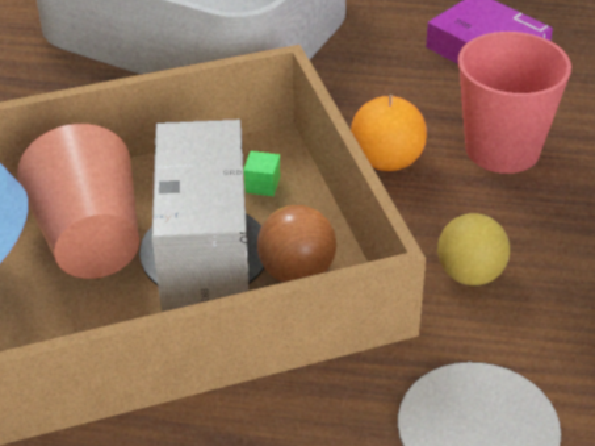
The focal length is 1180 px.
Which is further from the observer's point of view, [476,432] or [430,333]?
[430,333]

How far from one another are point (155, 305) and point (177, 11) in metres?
0.274

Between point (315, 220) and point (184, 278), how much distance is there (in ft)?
0.332

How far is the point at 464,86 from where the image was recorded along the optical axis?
90.7cm

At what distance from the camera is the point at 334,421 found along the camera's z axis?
764 millimetres

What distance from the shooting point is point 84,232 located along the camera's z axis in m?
0.807

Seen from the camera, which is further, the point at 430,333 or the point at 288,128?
the point at 288,128

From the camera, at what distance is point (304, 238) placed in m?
0.812

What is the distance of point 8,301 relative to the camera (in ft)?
2.755

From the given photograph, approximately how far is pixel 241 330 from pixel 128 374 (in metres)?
0.076

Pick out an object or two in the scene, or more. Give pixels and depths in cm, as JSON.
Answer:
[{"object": "box", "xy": [198, 213], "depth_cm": 78.1}, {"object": "cup", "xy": [83, 198], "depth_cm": 80.9}, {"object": "ball", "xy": [473, 249], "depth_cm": 81.8}, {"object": "cube", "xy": [262, 174], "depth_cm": 90.7}]

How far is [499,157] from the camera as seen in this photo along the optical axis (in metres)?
0.930

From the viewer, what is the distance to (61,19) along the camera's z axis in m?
1.053

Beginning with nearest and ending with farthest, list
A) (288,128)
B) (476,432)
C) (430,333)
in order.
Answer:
(476,432)
(430,333)
(288,128)

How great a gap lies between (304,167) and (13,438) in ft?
1.064

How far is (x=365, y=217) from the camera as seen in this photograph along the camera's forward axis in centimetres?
84.6

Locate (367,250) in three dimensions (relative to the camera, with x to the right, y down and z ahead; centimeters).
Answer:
(5.1, 2.0, 86.1)

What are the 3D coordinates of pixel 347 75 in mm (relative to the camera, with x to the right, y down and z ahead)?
(44, -131, 1043)
